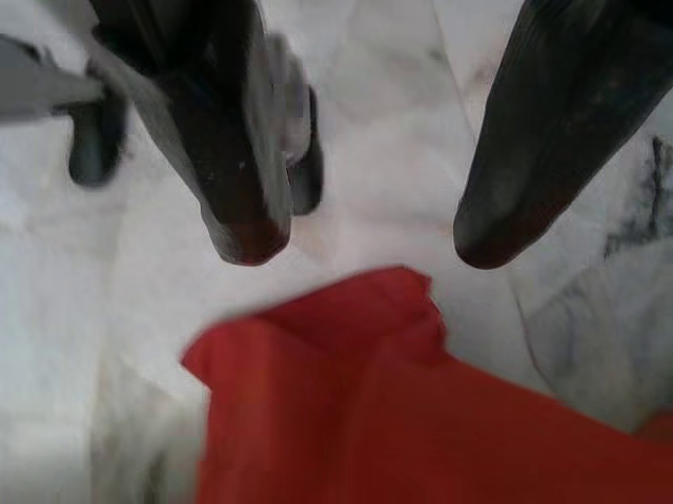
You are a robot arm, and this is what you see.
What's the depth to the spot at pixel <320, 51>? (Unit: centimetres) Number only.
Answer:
61.5
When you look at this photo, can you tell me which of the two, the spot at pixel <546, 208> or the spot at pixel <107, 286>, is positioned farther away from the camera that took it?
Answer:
spot at pixel <107, 286>
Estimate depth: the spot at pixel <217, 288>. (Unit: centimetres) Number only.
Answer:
61.1
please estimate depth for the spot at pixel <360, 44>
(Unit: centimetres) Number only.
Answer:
61.7
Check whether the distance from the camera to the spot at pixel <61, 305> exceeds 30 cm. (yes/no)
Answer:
yes
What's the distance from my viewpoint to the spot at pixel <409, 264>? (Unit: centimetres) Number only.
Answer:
62.5
